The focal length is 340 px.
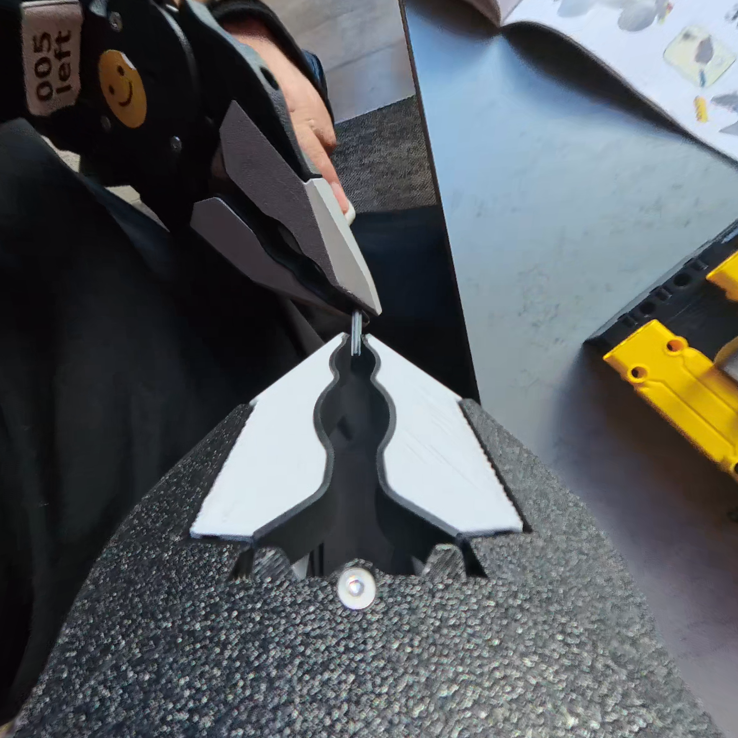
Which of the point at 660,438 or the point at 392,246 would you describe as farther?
the point at 392,246

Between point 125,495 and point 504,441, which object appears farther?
point 125,495

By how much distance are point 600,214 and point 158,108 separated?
0.21m

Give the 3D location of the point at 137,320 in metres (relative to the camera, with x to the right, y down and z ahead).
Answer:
(-0.136, -0.028, 0.194)

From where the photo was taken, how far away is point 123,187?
0.818 ft

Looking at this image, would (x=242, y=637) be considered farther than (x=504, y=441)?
No

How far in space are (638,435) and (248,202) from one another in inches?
8.66

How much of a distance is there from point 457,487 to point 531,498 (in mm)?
15

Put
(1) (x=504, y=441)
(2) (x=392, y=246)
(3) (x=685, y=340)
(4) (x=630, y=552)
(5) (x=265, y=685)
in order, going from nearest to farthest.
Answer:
(5) (x=265, y=685), (1) (x=504, y=441), (3) (x=685, y=340), (4) (x=630, y=552), (2) (x=392, y=246)

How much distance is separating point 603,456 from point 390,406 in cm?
13.7

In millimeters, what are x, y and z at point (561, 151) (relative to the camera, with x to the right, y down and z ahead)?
(103, -116, 185)

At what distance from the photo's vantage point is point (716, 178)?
0.553 feet

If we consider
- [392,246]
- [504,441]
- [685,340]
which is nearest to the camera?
[504,441]

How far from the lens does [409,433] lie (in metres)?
0.09

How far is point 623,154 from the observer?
0.18 meters

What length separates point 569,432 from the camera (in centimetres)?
17.4

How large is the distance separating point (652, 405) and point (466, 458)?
0.11 metres

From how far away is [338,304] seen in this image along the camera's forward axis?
16.3cm

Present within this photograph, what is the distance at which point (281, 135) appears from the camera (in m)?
0.13

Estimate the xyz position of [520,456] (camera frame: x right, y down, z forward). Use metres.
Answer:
(0.036, 0.021, 0.081)

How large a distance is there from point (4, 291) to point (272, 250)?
0.12 m

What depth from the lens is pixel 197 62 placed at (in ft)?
0.43

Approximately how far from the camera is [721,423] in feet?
0.44
